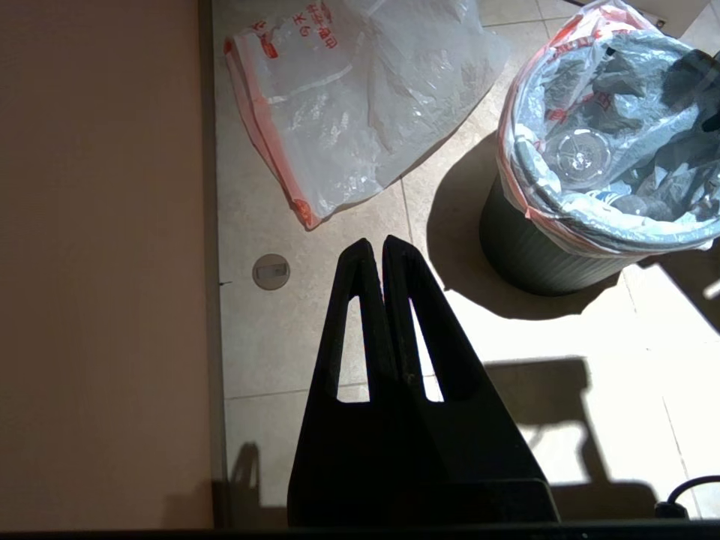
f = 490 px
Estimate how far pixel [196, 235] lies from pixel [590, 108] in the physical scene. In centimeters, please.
~54.2cm

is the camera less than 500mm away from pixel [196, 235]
no

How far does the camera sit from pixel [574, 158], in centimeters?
~58.2cm

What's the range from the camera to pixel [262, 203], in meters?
~0.836m

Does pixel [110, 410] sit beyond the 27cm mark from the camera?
yes

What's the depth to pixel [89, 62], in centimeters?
~38.9cm

